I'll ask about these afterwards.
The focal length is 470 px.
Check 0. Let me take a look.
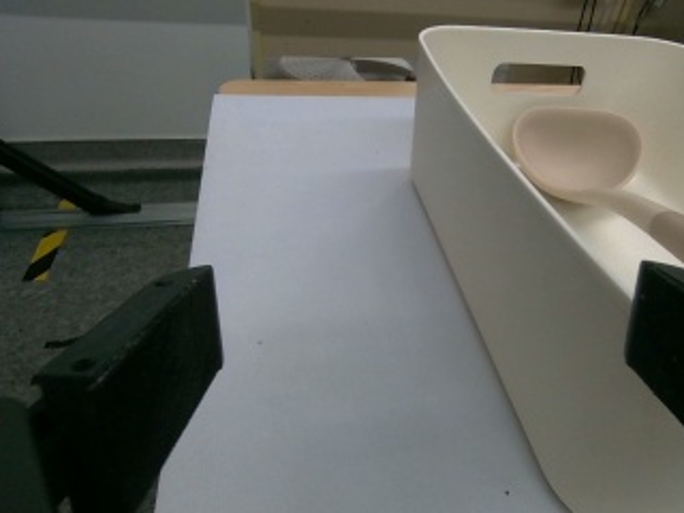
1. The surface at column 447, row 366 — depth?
It's about 20.5 centimeters away.
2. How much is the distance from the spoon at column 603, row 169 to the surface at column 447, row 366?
Somewhere around 20.0 centimeters.
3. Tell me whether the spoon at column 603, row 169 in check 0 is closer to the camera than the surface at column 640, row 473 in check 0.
No.
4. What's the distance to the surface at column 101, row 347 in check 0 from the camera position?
Its depth is about 6.8 centimeters.
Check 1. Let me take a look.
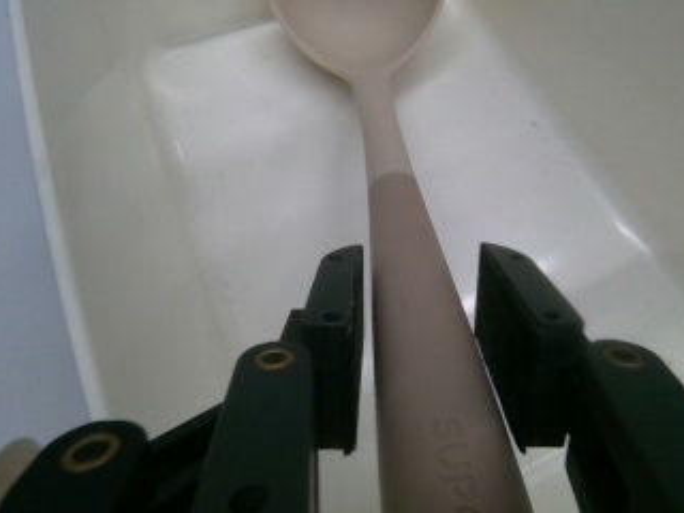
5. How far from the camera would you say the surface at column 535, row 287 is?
Looks like 7.9 centimeters.
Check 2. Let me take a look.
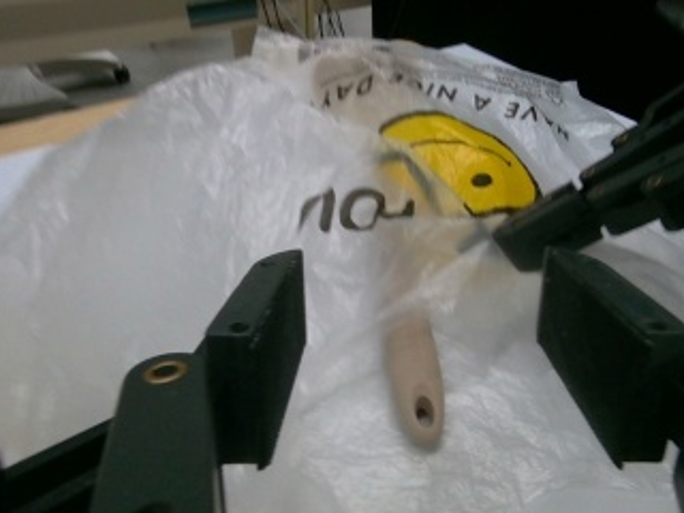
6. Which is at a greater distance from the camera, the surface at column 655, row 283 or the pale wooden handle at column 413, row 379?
The surface at column 655, row 283, it's more distant.
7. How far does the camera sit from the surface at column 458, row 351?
The camera is 22.2 centimeters from the surface at column 458, row 351.
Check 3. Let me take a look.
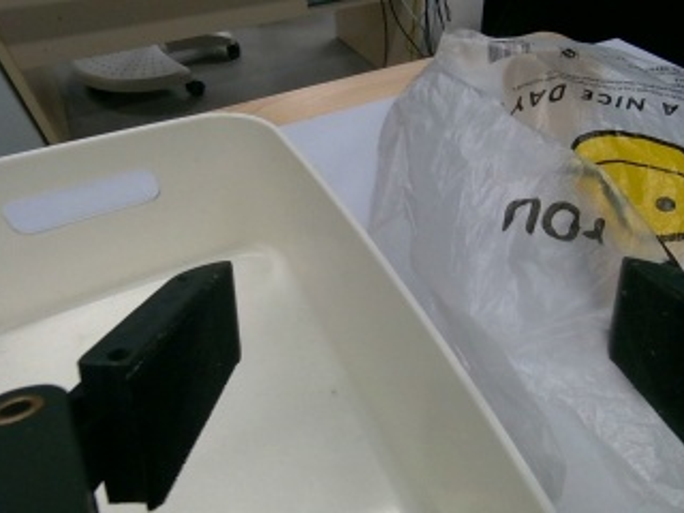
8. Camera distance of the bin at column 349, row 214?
I'd estimate 18.6 centimeters.
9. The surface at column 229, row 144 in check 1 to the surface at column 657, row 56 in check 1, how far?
~18.2 centimeters
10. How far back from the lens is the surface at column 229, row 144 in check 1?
The camera is 22.2 centimeters from the surface at column 229, row 144 in check 1.
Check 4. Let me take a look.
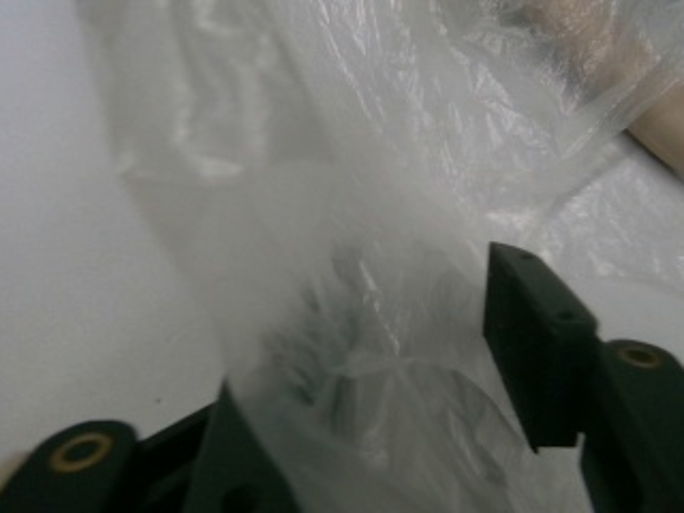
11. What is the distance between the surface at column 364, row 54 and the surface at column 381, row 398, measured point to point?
Estimated: 11.3 centimeters.
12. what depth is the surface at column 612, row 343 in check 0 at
Its depth is about 11.5 centimeters.
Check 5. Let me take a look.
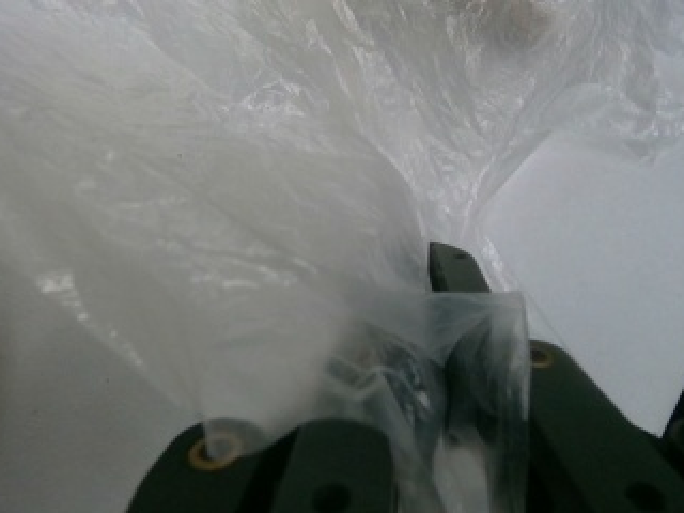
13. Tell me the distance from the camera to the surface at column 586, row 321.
Estimated at 12.9 centimeters.
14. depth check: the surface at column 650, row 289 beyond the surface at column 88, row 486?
Yes.
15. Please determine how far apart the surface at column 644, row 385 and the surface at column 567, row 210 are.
Somewhere around 5.8 centimeters.
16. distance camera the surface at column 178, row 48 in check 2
Roughly 212.2 centimeters from the viewpoint.
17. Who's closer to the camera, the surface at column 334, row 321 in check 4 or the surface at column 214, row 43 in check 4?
the surface at column 334, row 321 in check 4
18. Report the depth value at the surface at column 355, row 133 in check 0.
Roughly 37.3 centimeters.
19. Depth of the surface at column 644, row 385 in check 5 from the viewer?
Roughly 12.2 centimeters.
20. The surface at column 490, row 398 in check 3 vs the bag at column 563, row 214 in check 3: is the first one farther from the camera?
No.
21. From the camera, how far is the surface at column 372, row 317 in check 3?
I'd estimate 18.9 centimeters.
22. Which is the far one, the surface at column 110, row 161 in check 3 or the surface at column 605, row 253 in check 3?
Farther: the surface at column 605, row 253 in check 3
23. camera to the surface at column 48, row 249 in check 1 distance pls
About 20.1 centimeters from the camera.
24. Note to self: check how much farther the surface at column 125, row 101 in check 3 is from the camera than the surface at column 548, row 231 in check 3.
Estimated 143.0 centimeters.
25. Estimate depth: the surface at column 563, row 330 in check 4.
I'd estimate 6.4 centimeters.
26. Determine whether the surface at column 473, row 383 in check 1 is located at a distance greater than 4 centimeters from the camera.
Yes.
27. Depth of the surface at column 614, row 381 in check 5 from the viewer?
Maybe 12.1 centimeters.
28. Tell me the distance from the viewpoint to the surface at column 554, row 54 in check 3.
Looks like 38.0 centimeters.
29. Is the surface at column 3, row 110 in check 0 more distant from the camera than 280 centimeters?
No.
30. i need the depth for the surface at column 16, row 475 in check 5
9.4 centimeters or so.
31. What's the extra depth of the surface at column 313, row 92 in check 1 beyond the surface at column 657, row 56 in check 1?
6.8 centimeters behind.
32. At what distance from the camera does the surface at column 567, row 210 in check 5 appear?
14.7 centimeters.
